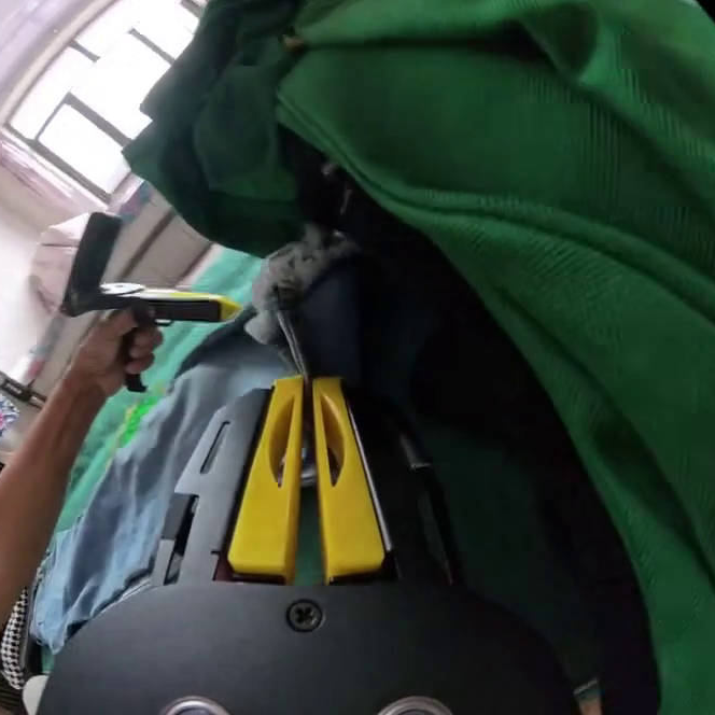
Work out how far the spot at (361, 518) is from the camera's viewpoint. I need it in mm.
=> It's about 66mm away.
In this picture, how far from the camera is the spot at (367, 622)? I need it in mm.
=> I'd say 40mm.
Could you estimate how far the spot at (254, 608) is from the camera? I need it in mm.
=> The depth is 39mm.
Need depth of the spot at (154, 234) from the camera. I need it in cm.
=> Estimated at 115.2cm.
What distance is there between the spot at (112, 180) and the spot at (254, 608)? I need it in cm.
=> Roughly 402.7cm in a straight line.
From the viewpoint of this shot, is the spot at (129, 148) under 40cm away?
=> yes
